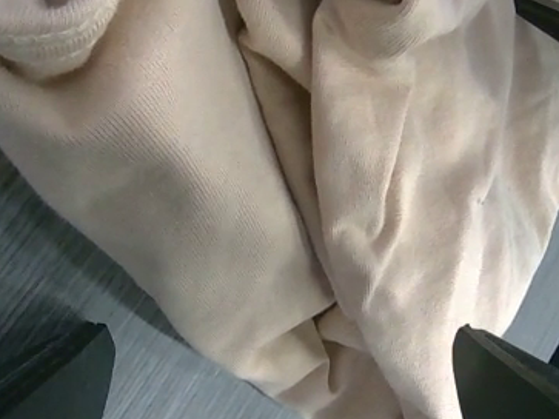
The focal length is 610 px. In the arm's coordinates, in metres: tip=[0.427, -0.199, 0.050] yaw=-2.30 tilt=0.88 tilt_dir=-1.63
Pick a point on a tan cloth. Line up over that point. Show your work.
Tan cloth: pixel (285, 96)
Going straight down, the gripper lands at: (250, 321)
Gap right in the picture ~ 0.009 m
Gap up in the picture ~ 0.056 m
Picture right, in the arm's axes = (cos(yaw), sin(yaw)) = (cos(-2.30), sin(-2.30)) = (-0.666, -0.746)
Picture up, in the arm's axes = (-sin(yaw), cos(yaw)) = (0.746, -0.666)
Move = gap right * picture right + gap up * picture up = 0.009 * (-0.666, -0.746) + 0.056 * (0.746, -0.666) = (0.036, -0.044) m
Goal = tip + move = (0.427, -0.199) + (0.036, -0.044) = (0.463, -0.243) m
Length of the move = sqrt(0.036**2 + (-0.044)**2) = 0.057 m
Lined up to begin with (within 0.02 m)? 0.057 >= 0.02, so no
